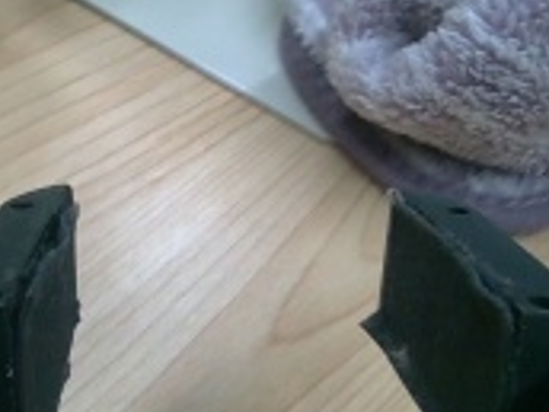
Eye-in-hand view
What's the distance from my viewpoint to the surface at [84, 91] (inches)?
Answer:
About 6.9in.
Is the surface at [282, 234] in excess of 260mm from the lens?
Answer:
No.
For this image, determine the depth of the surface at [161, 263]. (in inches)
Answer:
It's roughly 5.9in from the lens.
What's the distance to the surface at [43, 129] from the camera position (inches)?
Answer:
The depth is 6.5in.
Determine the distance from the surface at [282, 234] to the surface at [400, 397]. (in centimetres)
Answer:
~4.3cm
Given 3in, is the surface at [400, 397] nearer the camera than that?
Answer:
No.
